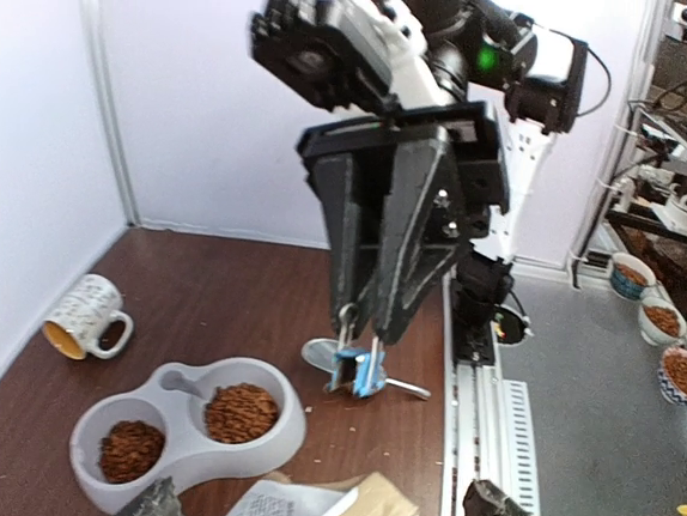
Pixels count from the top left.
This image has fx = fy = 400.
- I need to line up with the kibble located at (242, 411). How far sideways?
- Left 10 centimetres.
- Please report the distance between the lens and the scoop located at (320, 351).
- 52 centimetres.
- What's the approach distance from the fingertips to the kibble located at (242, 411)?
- 31 centimetres.
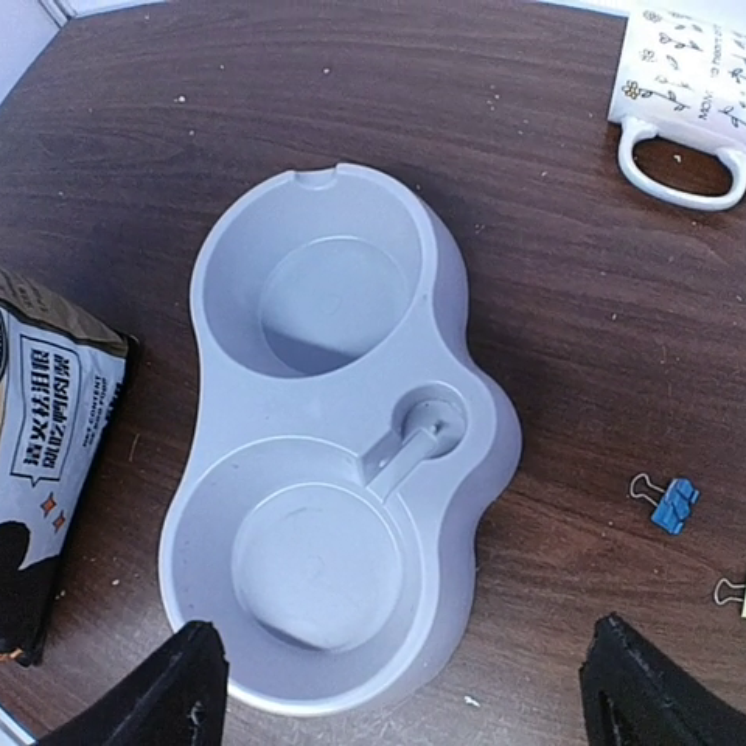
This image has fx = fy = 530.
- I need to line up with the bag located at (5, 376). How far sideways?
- Left 19 centimetres.
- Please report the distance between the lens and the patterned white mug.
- 24 centimetres.
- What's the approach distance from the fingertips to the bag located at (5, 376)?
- 12 centimetres.
